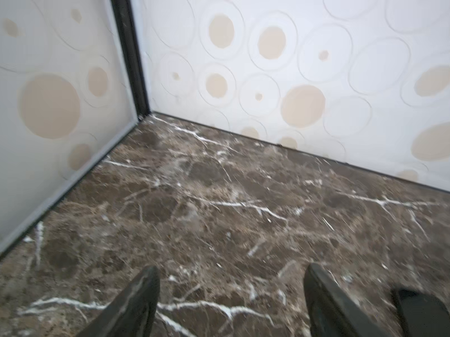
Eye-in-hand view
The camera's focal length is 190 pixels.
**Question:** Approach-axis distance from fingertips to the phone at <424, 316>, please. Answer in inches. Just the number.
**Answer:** 4

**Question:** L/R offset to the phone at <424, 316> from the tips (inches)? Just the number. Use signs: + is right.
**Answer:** +11

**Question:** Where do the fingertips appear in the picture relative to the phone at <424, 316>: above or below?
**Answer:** above

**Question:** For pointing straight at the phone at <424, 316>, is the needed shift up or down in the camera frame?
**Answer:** down

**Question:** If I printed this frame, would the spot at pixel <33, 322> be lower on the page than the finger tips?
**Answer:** yes

